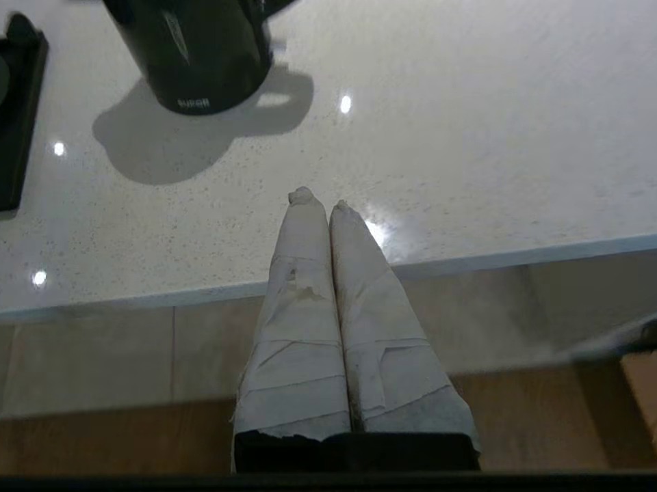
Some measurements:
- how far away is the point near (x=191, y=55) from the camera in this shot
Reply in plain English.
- I'd say 37.5 centimeters.
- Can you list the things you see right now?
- I can see a dark mug-like container with a handle, a pale speckled countertop, part of a black object at the left edge, the floor below, and my own wrapped gripper fingers.
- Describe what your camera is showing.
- My two gripper fingers, wrapped in whitish tape, reach over the edge of a shiny pale countertop where a dark container casts a shadow, with a tiled and brown floor below.
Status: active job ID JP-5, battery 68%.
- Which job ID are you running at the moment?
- The active job ID is JP-5.
